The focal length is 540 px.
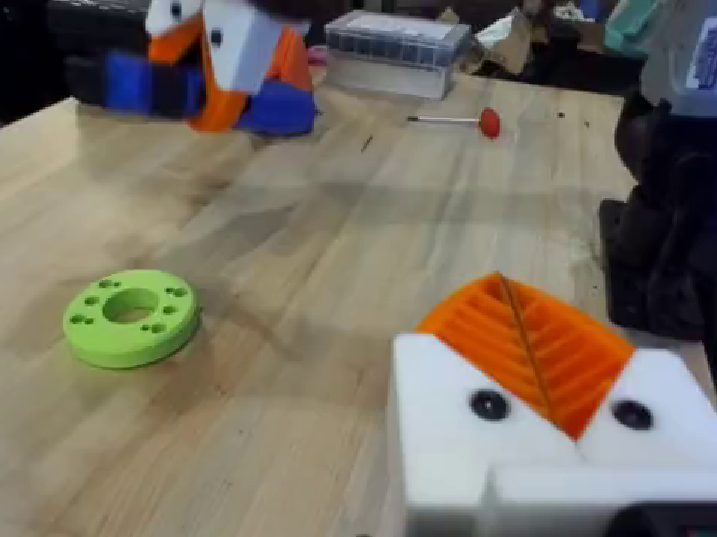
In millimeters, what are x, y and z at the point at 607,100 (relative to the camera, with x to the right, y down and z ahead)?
(395, -266, 858)

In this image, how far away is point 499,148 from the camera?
0.69 metres

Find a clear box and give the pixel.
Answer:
[396, 38]

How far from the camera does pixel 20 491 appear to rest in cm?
29.5

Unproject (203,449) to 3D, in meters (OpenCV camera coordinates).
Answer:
(-0.090, 0.106, 0.320)

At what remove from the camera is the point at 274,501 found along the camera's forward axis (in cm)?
29.6

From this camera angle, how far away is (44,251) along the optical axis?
1.542 ft

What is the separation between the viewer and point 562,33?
1.57m

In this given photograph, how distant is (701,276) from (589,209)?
0.462ft

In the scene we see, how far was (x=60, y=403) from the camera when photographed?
34.2 cm

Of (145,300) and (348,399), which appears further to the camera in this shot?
(145,300)

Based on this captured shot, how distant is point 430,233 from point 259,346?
0.696 ft

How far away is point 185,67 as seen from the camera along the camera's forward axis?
0.36 meters

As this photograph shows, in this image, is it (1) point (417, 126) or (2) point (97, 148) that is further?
(1) point (417, 126)

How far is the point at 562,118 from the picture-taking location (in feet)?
2.58

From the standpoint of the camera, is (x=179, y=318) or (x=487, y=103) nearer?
(x=179, y=318)

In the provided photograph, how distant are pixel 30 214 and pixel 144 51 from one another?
10.59 inches

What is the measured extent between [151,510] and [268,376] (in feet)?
0.35
